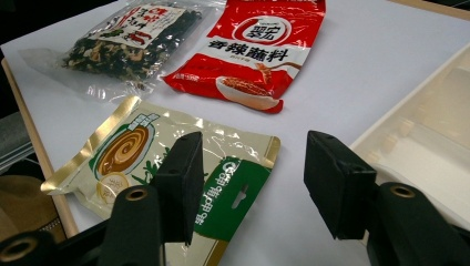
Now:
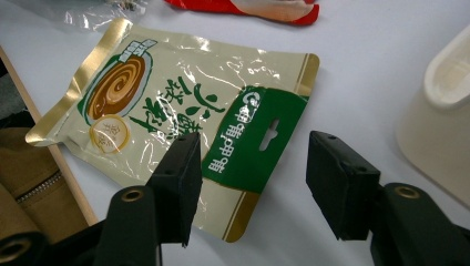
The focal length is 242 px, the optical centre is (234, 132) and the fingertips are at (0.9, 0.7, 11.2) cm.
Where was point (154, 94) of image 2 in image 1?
[153, 158]
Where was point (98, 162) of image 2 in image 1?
[99, 211]
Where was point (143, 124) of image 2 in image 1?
[142, 181]
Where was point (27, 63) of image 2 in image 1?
[47, 123]
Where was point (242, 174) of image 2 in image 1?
[216, 226]
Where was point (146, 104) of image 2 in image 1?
[146, 166]
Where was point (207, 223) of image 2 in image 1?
[186, 265]
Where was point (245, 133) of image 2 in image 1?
[222, 194]
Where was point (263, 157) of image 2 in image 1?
[233, 214]
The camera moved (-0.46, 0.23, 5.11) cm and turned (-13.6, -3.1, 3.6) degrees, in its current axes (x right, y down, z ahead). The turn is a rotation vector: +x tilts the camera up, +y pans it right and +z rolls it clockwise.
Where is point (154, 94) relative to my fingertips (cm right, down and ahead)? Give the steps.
Same point in image 1: (153, 158)
Lens distortion: small
With the camera's turn undone = (153, 158) rotated by (13.6, 3.1, -3.6) degrees = (167, 105)
Disparity in x = 167 - 154 = 13 px
Pixels from centre = 167 - 234 = -67 px
Depth = (focal length · move right - pixels from centre · move ahead) / disparity = (242 · (-0.46) - (-67) · 5.11) / 13 = (-111.32 - (-342.37)) / 13 = 231.05 / 13 = 17.8 cm
Right of the camera = (x - centre x) · depth / focal length = (154 - 234) · 17.8 / 242 = -5.9 cm
Down from the camera = (y - centre y) · depth / focal length = (94 - 132) · 17.8 / 242 = -2.8 cm
Offset = (right, down, depth) - fingertips = (-5.9, -2.8, 17.8) - (0.9, 0.7, 11.2) = (-6.8, -3.5, 6.6) cm
If I closed now, would that point be between the fingertips? no
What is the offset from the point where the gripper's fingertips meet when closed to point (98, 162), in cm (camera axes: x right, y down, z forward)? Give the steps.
Same point in image 1: (99, 211)
Lens distortion: small
With the camera's turn undone = (99, 211) rotated by (13.6, 3.1, -3.6) degrees = (125, 157)
Disparity in x = 125 - 98 = 27 px
Pixels from centre = 125 - 234 = -109 px
Depth = (focal length · move right - pixels from centre · move ahead) / disparity = (242 · (-0.46) - (-109) · 5.11) / 27 = (-111.32 - (-556.99)) / 27 = 445.67 / 27 = 16.5 cm
Right of the camera = (x - centre x) · depth / focal length = (98 - 234) · 16.5 / 242 = -9.3 cm
Down from the camera = (y - centre y) · depth / focal length = (162 - 132) · 16.5 / 242 = 2.0 cm
Offset = (right, down, depth) - fingertips = (-9.3, 2.0, 16.5) - (0.9, 0.7, 11.2) = (-10.2, 1.3, 5.3) cm
If I closed now, would that point be between the fingertips? no
